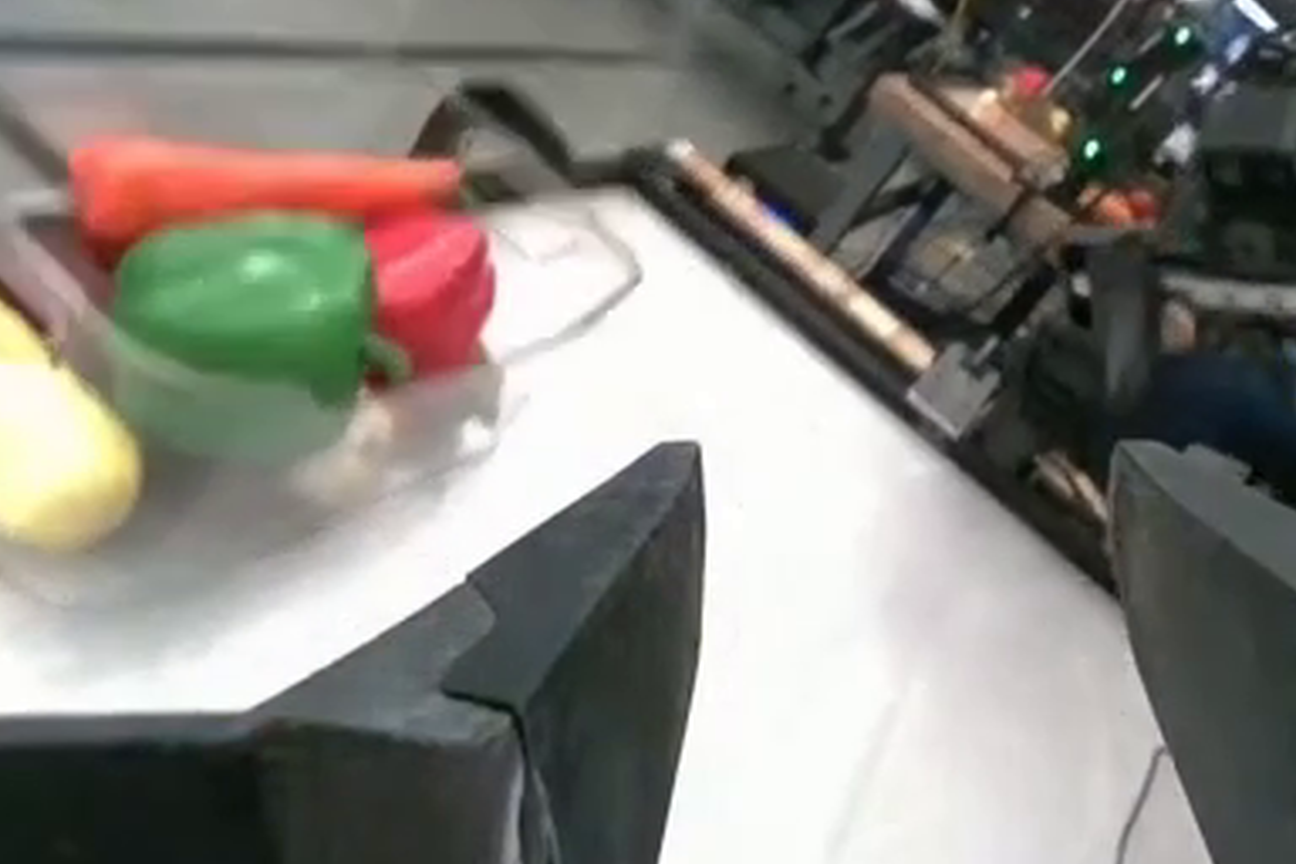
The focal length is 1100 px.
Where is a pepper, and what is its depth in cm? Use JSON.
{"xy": [244, 291], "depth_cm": 33.3}
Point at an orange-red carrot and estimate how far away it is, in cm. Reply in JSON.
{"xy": [156, 183], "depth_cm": 39.1}
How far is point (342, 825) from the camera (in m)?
0.041
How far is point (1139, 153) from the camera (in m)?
2.139
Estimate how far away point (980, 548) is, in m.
0.738
